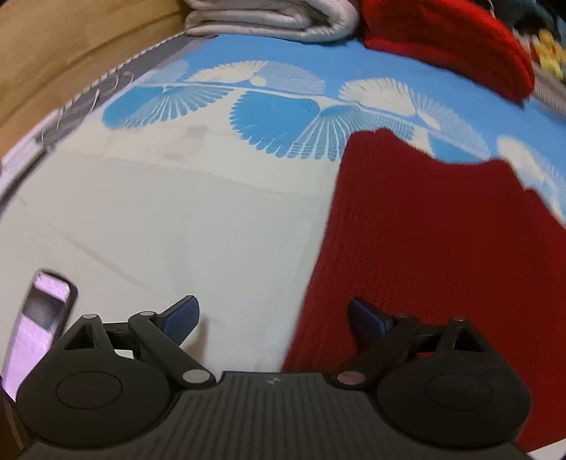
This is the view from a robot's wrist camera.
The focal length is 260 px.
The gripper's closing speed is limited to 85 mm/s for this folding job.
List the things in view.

In view are a dark red fabric, a blue and white patterned cloth, bundled red and beige cloth, a phone-like device, a wooden edge and a black gripper.

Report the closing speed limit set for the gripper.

The gripper's closing speed limit is 85 mm/s.

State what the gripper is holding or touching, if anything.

The gripper doesn't clearly hold anything, though its fingers are over or against the dark red fabric.

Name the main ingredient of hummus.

Chickpeas.

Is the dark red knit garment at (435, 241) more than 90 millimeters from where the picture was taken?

yes

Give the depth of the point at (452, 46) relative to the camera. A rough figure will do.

453 millimeters

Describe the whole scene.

A dark red piece of fabric is spread over a white surface with a blue, fan-like pattern, with more bundled cloth along the far edge. A black gripper reaches in from the bottom of the view. A phone-like device lies at the left, near a wooden edge.

